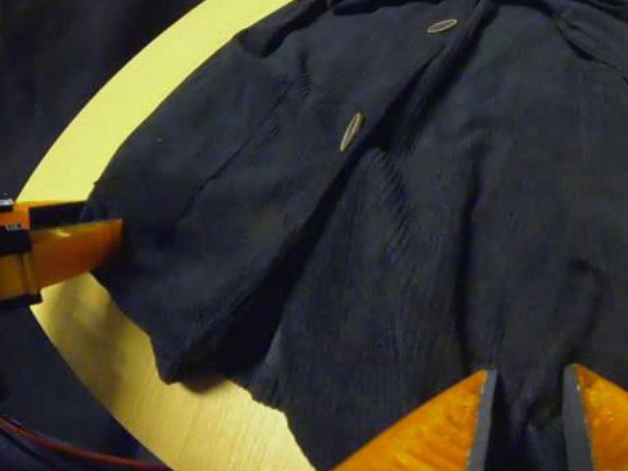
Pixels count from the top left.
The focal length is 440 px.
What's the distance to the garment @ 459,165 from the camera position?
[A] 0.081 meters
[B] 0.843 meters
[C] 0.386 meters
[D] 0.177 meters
D
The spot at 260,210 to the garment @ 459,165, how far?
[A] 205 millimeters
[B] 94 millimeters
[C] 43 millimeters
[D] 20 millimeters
B
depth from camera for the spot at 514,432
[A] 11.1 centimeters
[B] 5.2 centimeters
A
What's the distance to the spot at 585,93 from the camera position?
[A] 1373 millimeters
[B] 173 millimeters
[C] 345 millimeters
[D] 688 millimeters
B
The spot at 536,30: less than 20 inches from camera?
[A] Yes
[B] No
A
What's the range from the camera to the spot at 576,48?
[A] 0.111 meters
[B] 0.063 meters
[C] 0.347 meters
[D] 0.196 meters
D
